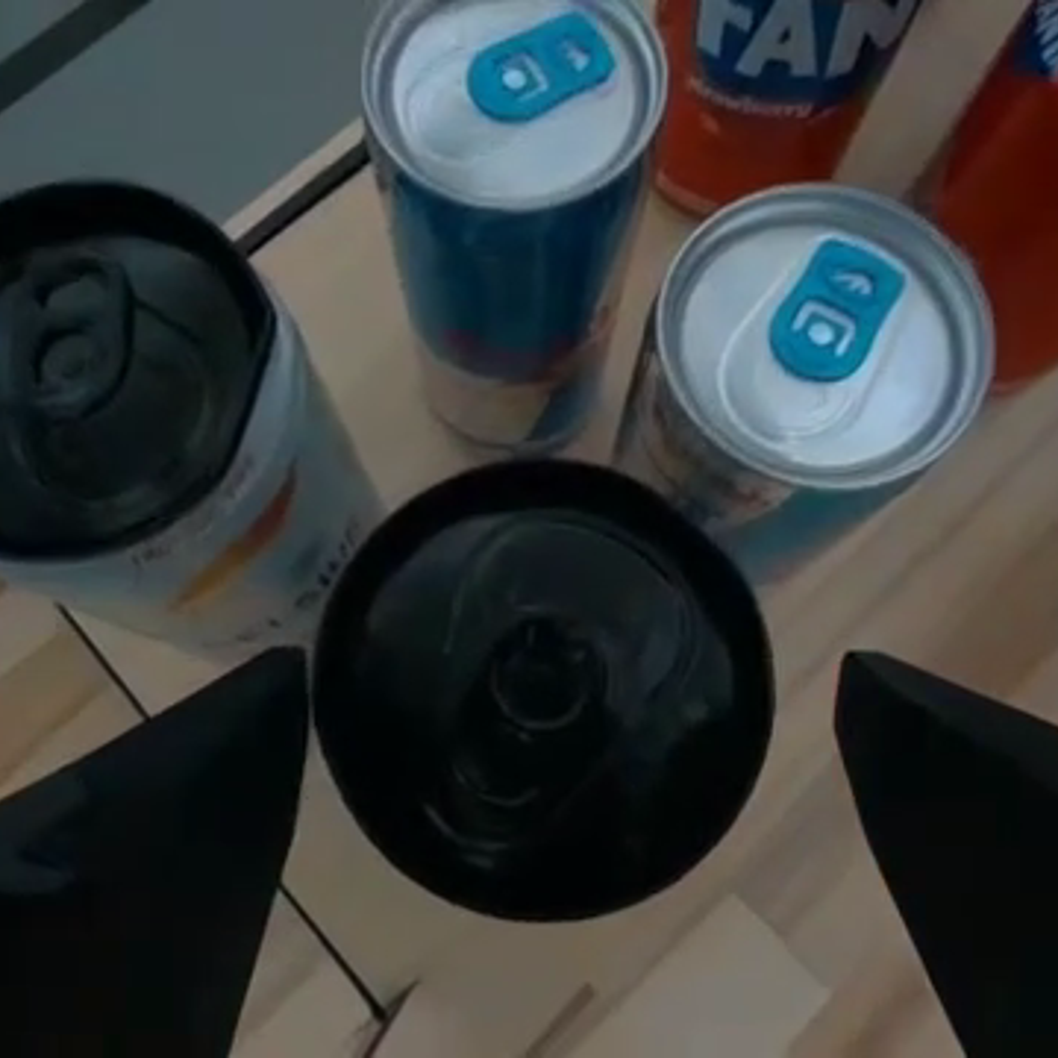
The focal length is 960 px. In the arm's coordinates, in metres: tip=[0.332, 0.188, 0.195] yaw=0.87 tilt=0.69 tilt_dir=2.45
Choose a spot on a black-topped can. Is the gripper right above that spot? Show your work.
Black-topped can: pixel (542, 683)
Where the gripper would land: (597, 703)
Offset right in the image ~ -0.006 m
Offset up in the image ~ 0.003 m
Image right, in the arm's axes = (cos(yaw), sin(yaw)) = (cos(0.87), sin(0.87)) = (0.645, 0.764)
Image up, in the arm's axes = (-sin(yaw), cos(yaw)) = (-0.764, 0.645)
Move = offset right * image right + offset up * image up = -0.006 * (0.645, 0.764) + 0.003 * (-0.764, 0.645) = (-0.006, -0.003) m
Goal = tip + move = (0.332, 0.188) + (-0.006, -0.003) = (0.326, 0.185) m
Length of the move = sqrt((-0.006)**2 + (-0.003)**2) = 0.007 m
Lined up (within 0.02 m)? 0.007 < 0.02, so yes
